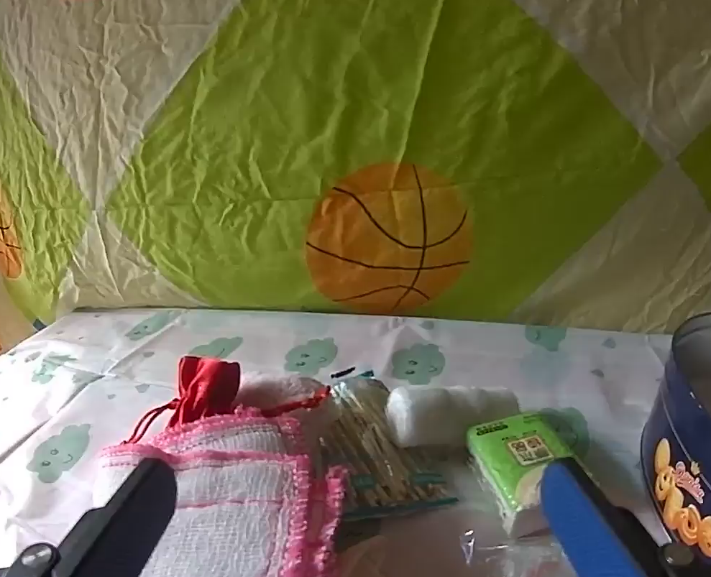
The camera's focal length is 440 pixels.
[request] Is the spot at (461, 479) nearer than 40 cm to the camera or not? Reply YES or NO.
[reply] YES
